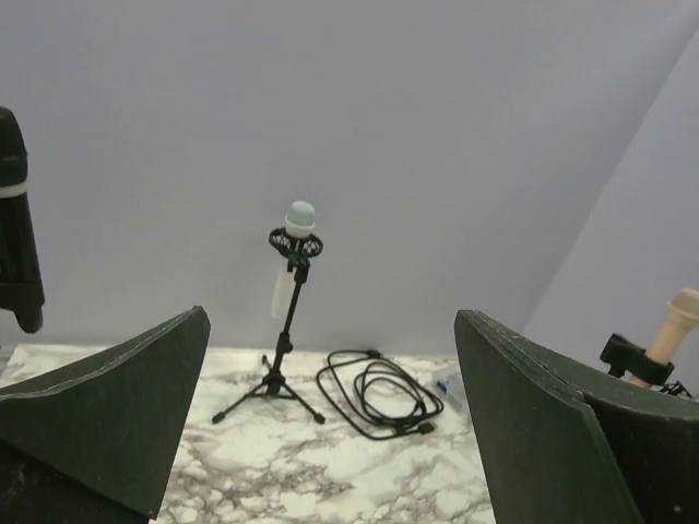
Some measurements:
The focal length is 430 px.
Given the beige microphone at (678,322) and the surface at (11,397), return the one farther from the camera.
the beige microphone at (678,322)
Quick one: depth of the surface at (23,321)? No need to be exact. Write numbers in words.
forty-six centimetres
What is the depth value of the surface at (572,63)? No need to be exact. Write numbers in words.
eighty centimetres
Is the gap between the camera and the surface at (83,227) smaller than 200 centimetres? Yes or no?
yes
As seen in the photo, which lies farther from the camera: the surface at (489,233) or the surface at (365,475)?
the surface at (489,233)
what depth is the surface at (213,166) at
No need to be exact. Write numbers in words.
seventy-one centimetres
